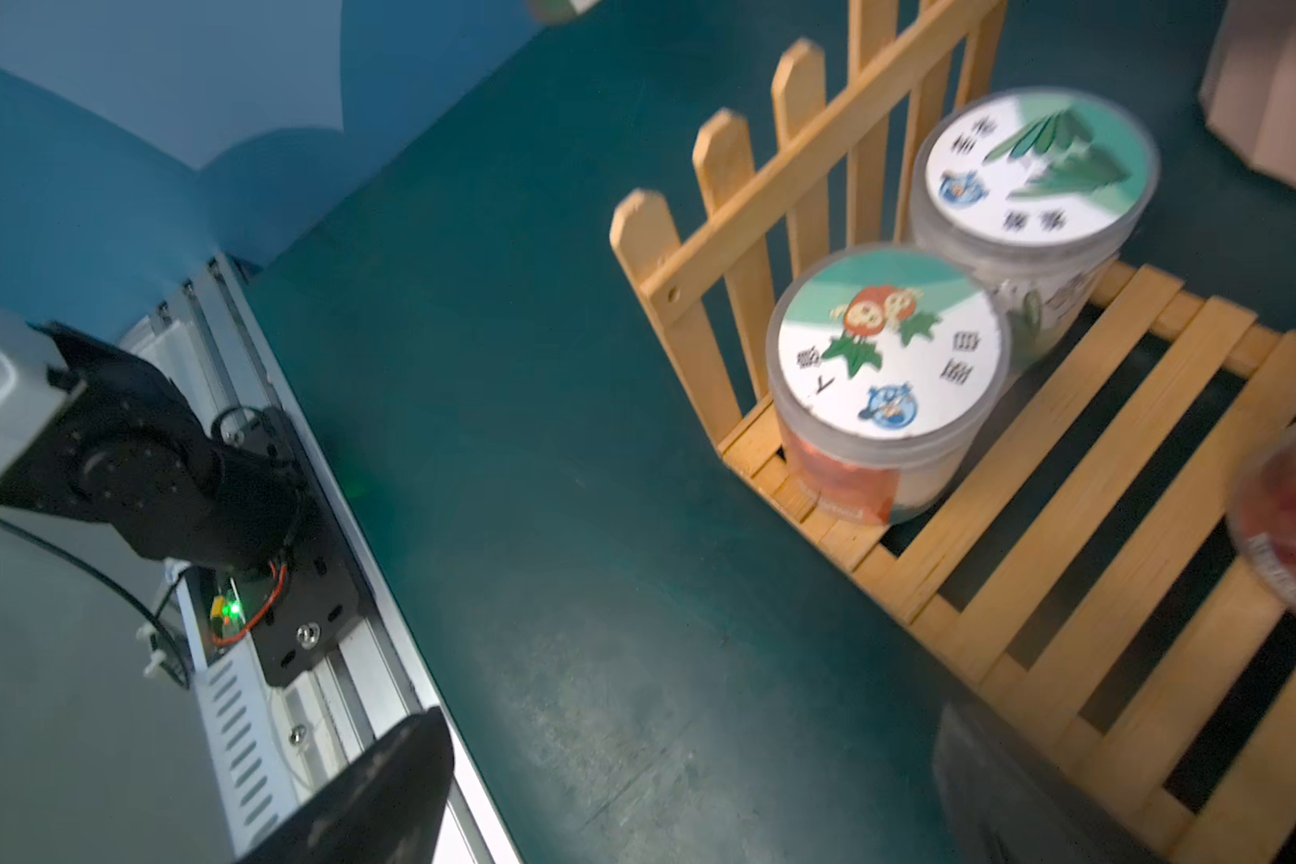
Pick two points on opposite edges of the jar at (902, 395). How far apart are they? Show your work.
Actual size ≈ 8.4 cm
Opposite edges: (771, 319), (973, 437)
Size in pixels = sqrt((973 - 771)^2 + (437 - 319)^2) = 234 px
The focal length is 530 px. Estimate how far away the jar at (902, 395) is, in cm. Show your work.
Distance = focal length * actual size / size in pixels = 530 * 8.4 / 234 = 19.0 cm
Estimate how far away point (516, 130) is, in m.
0.499
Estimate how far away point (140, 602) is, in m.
0.373
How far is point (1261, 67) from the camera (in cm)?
26.4
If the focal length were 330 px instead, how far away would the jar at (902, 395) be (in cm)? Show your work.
Distance = focal length * actual size / size in pixels = 330 * 8.4 / 234 = 11.8 cm
